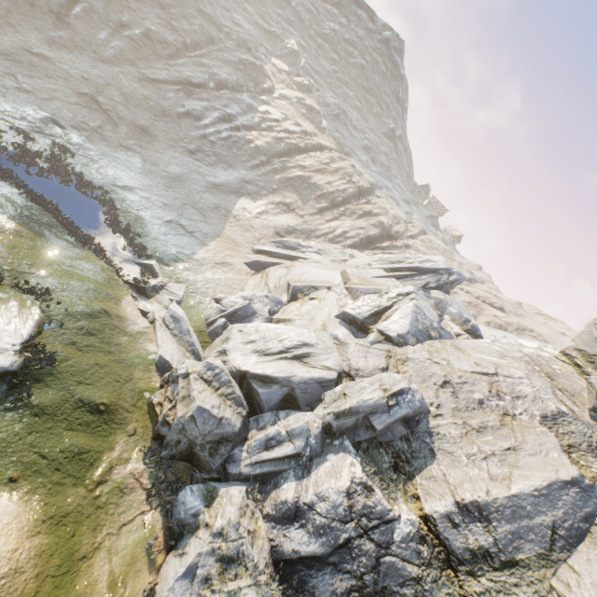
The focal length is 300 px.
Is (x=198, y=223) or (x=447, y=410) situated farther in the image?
(x=198, y=223)

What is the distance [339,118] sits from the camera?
56.7m

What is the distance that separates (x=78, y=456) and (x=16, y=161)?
17.3 meters

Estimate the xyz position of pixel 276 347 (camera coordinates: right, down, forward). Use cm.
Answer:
(-107, 239, 1458)

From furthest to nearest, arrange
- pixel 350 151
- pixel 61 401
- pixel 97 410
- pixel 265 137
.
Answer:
1. pixel 350 151
2. pixel 265 137
3. pixel 97 410
4. pixel 61 401

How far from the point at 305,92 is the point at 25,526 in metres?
63.6

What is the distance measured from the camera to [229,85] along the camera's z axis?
3772 centimetres

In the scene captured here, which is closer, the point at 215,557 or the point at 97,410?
the point at 215,557

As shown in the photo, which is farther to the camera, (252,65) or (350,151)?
(350,151)

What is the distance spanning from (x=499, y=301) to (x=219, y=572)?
4474 centimetres

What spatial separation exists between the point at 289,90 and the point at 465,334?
49735mm

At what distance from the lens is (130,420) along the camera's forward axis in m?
10.5

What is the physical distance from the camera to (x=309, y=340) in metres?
15.7

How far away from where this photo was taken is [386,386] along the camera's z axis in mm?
12258

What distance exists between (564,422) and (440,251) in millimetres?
38478

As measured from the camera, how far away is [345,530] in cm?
941

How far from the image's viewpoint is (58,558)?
22.2ft

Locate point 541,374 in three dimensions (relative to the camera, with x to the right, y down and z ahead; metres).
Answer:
(11.80, 3.69, 14.49)

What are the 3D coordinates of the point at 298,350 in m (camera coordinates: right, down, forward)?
(-0.02, 2.59, 14.96)

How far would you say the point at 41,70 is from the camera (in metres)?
22.4

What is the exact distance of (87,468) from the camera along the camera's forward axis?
28.0ft

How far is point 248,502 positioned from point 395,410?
6189 millimetres

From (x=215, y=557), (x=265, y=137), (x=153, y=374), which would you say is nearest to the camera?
(x=215, y=557)
